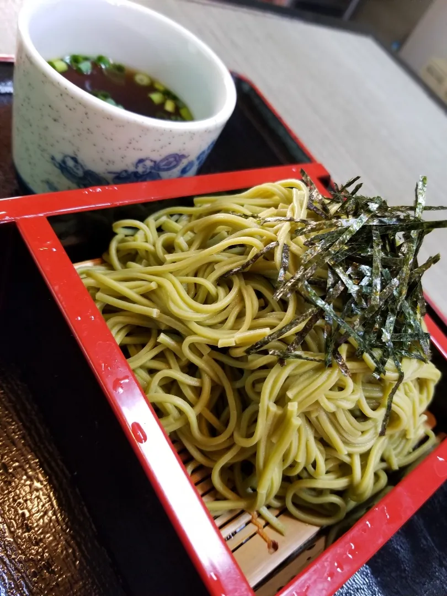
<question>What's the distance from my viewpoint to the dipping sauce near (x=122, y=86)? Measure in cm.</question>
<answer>approx. 31.0 cm</answer>
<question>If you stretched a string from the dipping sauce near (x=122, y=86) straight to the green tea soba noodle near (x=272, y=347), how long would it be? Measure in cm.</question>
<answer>approx. 14.4 cm</answer>
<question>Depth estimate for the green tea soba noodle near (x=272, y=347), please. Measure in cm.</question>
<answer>approx. 25.2 cm</answer>
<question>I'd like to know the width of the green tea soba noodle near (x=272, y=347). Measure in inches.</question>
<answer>approx. 5.3 in</answer>
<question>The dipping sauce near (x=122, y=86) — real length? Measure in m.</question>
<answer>approx. 0.069 m</answer>
